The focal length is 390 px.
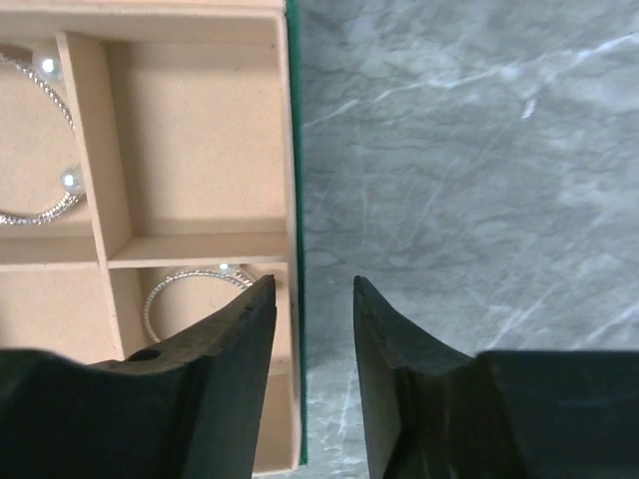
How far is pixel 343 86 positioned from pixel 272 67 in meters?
0.03

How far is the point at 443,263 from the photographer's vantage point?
8.09 inches

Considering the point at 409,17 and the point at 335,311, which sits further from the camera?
the point at 335,311

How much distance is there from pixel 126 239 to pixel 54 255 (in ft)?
0.09

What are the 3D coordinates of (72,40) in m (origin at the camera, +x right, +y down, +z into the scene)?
(-0.084, -0.065, 0.129)

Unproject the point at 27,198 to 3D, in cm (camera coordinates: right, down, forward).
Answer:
(-12.7, -1.7, 16.5)

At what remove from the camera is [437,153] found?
186mm

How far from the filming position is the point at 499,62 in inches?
6.92

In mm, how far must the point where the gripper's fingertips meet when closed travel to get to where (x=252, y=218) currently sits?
49

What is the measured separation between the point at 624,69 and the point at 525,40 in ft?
0.17

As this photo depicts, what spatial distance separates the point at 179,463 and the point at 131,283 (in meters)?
0.12

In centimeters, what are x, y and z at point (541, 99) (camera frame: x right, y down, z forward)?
(10.1, -6.5, 18.4)

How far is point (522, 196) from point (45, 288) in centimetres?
23.5

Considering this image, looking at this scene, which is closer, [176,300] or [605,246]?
[176,300]

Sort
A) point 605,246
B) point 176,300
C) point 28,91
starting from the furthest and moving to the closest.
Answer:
1. point 605,246
2. point 176,300
3. point 28,91

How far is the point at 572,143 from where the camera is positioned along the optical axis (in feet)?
0.63

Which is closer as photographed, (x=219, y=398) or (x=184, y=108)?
(x=219, y=398)

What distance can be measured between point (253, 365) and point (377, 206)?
0.11 m

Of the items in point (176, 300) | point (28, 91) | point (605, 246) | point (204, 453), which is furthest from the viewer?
point (605, 246)

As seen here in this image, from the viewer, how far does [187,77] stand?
157 millimetres

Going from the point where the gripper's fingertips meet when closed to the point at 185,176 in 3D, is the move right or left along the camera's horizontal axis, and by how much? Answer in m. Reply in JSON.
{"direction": "left", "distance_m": 0.056}

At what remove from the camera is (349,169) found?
0.18 m

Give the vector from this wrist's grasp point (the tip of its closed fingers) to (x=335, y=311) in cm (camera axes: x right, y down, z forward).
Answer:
(1.0, 2.1, 5.8)

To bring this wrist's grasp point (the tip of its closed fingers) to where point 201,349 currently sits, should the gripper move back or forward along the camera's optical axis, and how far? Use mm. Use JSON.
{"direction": "back", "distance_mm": 69}

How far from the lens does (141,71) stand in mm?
154

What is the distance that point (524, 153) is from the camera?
0.19 meters

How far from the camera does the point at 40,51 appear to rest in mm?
140
